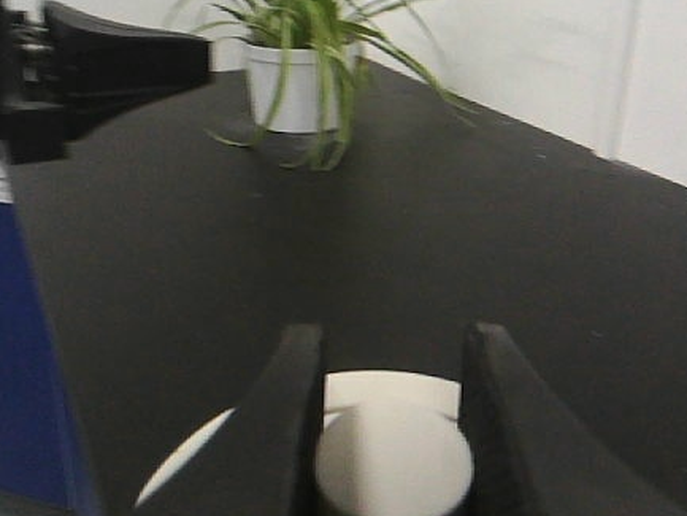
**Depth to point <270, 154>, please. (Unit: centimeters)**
approx. 107.6 cm

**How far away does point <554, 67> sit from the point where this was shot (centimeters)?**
approx. 112.3 cm

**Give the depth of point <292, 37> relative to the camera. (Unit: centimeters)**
approx. 109.6 cm

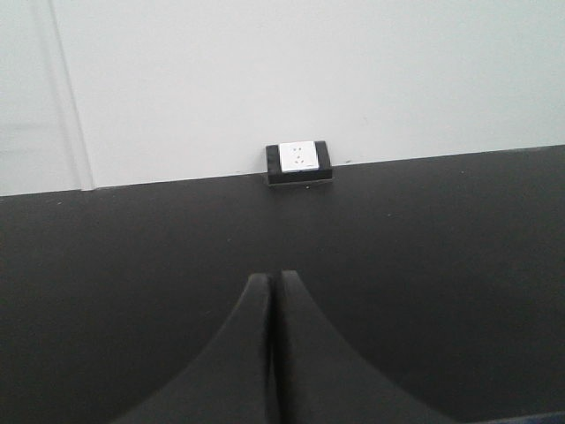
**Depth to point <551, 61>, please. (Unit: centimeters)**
approx. 100.2 cm

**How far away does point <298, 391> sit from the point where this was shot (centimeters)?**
approx. 6.7 cm

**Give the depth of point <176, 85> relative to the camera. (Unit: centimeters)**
approx. 96.5 cm

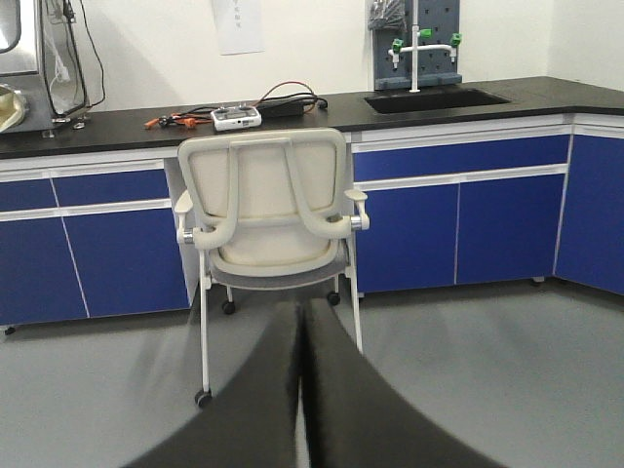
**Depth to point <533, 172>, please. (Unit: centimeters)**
approx. 175.0 cm

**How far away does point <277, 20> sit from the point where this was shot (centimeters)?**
approx. 216.6 cm

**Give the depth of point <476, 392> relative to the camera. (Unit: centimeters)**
approx. 147.4 cm

